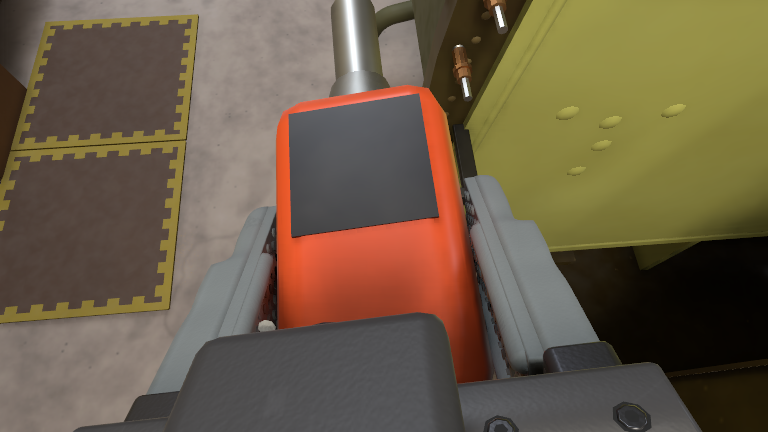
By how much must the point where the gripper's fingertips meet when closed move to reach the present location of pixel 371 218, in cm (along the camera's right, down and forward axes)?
(-0.1, -0.3, -3.6)

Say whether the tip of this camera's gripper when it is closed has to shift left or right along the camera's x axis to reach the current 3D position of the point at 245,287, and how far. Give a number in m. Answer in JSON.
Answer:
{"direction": "left", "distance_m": 0.033}

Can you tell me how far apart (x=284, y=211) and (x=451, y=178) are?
4.8 centimetres

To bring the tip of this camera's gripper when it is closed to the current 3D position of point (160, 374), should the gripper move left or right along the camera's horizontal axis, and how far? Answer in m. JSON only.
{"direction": "left", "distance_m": 0.044}

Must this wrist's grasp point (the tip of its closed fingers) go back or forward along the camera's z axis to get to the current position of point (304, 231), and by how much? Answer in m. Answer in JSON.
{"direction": "back", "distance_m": 0.035}

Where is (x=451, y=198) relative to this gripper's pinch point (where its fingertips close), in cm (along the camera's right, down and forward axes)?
(2.1, -0.8, -3.2)

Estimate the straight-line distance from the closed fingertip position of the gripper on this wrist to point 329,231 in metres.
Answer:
0.038

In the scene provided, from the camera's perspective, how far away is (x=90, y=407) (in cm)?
128.4

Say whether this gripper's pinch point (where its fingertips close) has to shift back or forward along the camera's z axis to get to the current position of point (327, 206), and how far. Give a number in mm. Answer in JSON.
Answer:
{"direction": "back", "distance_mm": 33}

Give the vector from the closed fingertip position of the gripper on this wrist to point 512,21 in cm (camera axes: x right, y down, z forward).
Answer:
(9.1, -13.7, 15.6)

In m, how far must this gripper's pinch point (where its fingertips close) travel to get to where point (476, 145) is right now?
0.304

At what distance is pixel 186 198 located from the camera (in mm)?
1549

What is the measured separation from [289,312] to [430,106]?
0.237 feet

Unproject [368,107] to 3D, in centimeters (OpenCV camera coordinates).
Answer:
(-0.5, -3.2, 13.6)

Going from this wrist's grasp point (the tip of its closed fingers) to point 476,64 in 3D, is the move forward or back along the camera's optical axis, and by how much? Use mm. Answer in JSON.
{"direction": "forward", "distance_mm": 192}

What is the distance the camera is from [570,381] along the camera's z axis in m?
0.069

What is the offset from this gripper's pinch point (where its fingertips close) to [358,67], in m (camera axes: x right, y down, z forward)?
(-0.007, -0.057, 0.006)

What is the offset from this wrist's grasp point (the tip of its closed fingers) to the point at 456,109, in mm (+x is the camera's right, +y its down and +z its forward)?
(66, -97, 242)

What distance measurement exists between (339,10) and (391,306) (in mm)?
122

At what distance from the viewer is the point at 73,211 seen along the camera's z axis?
151.2cm
